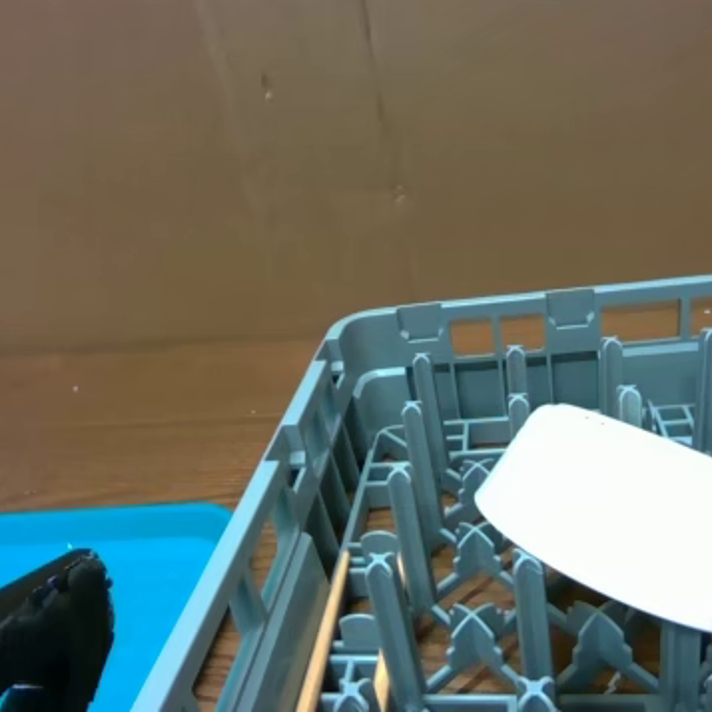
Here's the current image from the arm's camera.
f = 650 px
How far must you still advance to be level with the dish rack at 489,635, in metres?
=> ~0.124 m
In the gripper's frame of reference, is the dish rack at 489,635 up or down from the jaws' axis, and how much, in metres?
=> down 0.149 m
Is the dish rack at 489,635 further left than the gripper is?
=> no
